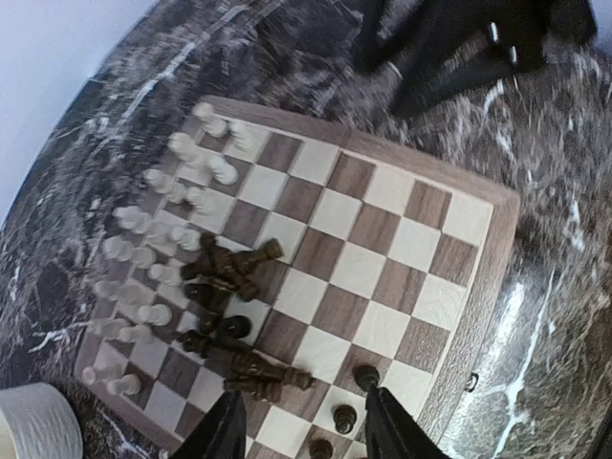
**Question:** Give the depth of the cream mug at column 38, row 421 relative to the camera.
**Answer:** about 7.7 inches

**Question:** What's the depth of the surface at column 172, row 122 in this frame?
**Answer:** about 12.2 inches

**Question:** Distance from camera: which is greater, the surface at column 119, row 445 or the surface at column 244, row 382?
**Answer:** the surface at column 119, row 445

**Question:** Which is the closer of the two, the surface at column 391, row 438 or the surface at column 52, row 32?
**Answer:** the surface at column 391, row 438

